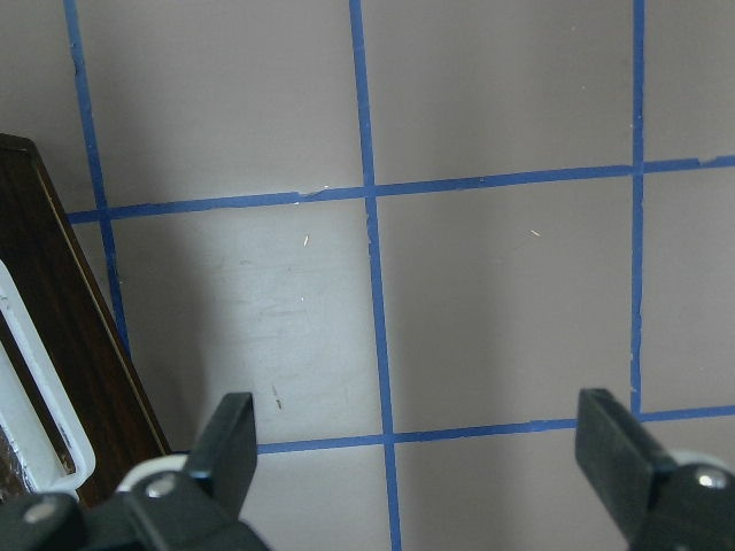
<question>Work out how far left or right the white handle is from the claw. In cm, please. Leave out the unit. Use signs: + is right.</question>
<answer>-23.0</answer>
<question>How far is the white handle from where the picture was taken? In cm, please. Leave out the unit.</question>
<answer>33.4</answer>
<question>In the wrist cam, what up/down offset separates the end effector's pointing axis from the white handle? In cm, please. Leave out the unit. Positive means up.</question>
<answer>-10.3</answer>
